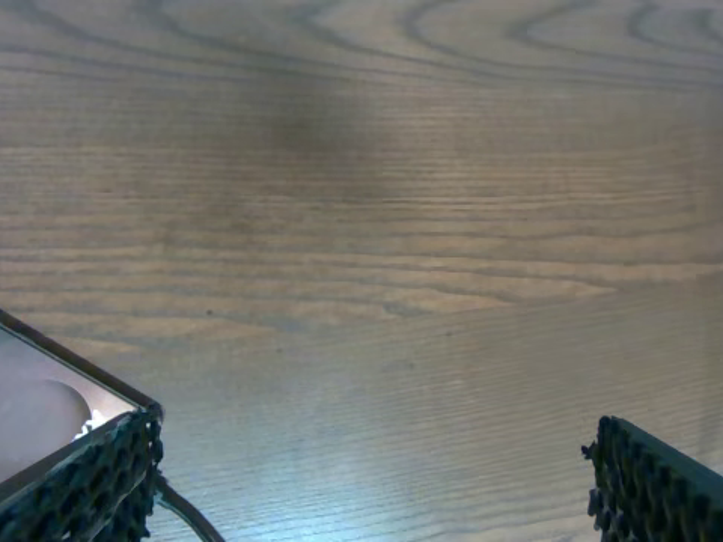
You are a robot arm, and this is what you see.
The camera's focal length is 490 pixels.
Q1. Relative to the gripper, is the phone located at (6, 396) on the left? Answer in JSON.
A1. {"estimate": true}

Q2. How far forward must the end effector still travel before its fingertips come level with the phone located at (6, 396) in mm? Answer in JSON.
A2. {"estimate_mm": 152}

